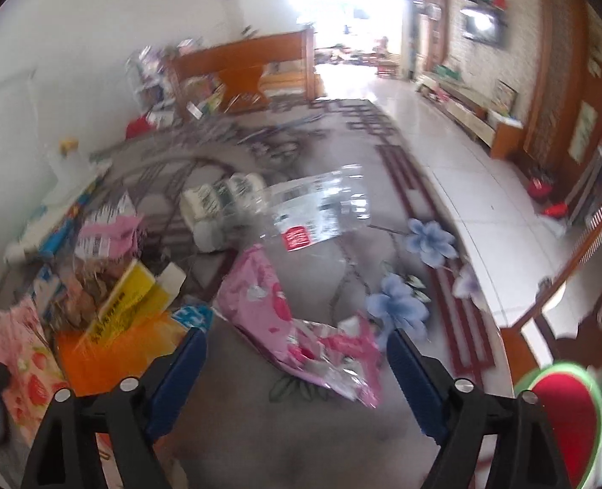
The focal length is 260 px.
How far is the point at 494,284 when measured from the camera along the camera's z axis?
1001 mm

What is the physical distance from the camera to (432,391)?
0.068m

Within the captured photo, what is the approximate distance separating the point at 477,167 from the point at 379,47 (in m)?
3.566

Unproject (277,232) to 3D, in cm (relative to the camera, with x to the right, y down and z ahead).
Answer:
(-2.0, -1.0, 23.0)

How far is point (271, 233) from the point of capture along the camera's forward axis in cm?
23.3

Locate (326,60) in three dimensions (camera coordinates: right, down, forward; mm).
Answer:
(498, -3522, 4064)

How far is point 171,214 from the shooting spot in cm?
31.8

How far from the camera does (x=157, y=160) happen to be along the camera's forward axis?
0.448 meters

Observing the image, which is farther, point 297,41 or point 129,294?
point 297,41

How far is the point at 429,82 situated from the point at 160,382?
3.852m

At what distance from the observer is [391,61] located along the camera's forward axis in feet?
11.998

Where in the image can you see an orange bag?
[118, 351]

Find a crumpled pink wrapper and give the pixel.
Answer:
(296, 330)

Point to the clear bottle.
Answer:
(318, 211)

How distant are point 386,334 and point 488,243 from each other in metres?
1.380

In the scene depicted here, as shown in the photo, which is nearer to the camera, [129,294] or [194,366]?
[194,366]

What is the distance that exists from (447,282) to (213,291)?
21.5 centimetres

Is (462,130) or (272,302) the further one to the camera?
(462,130)

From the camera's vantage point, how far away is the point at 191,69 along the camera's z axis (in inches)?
21.26

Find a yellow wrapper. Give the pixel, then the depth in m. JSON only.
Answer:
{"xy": [131, 300], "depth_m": 0.182}

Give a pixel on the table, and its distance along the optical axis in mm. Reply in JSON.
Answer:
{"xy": [275, 445], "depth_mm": 137}

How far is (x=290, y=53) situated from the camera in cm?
52.8
